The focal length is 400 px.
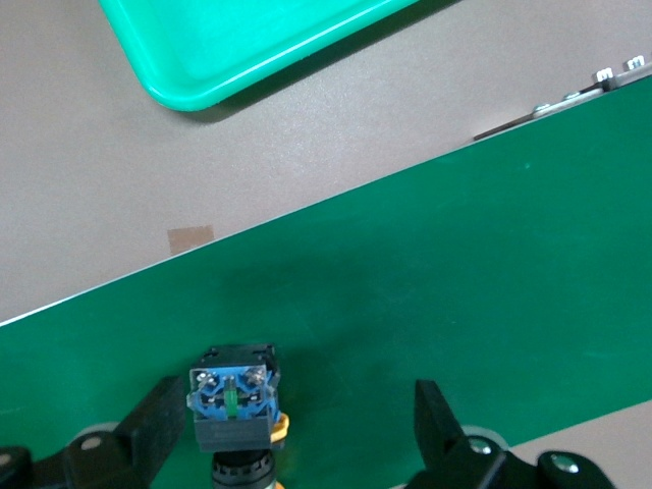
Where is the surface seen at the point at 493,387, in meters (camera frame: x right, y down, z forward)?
(0.080, 0.069, 0.191)

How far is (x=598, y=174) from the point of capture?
0.177m

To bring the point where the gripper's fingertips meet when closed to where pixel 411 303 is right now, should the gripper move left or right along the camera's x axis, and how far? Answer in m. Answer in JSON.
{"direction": "right", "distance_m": 0.049}

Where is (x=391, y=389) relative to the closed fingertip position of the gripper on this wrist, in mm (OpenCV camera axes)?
(41, 10, 27)

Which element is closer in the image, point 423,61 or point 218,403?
point 218,403

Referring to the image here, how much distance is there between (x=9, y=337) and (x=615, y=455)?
0.379m

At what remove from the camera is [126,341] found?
0.187 m

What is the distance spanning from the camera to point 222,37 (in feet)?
0.770

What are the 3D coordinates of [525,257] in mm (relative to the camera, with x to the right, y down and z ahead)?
(91, 5, 182)

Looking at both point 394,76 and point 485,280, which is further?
point 394,76

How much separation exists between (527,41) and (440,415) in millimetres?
226

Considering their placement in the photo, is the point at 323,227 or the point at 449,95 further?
the point at 449,95

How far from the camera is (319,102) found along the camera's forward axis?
241 mm

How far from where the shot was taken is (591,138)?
0.175 meters

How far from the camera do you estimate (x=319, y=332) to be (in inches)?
7.35

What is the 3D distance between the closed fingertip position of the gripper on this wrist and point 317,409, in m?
0.035

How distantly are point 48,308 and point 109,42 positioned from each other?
0.530 ft

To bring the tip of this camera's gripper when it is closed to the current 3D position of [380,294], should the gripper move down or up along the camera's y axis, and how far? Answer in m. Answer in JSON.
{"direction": "up", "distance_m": 0.037}

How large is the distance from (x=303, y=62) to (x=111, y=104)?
12.1cm

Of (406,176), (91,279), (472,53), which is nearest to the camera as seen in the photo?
(406,176)

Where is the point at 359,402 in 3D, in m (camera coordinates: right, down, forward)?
(0.015, 0.076, 0.191)

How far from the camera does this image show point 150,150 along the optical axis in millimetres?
246

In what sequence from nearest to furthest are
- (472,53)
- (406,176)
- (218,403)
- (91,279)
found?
1. (218,403)
2. (406,176)
3. (472,53)
4. (91,279)

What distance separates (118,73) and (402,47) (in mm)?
174

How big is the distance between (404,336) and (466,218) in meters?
0.062

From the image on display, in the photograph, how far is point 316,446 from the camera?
194 millimetres

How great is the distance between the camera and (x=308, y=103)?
241mm
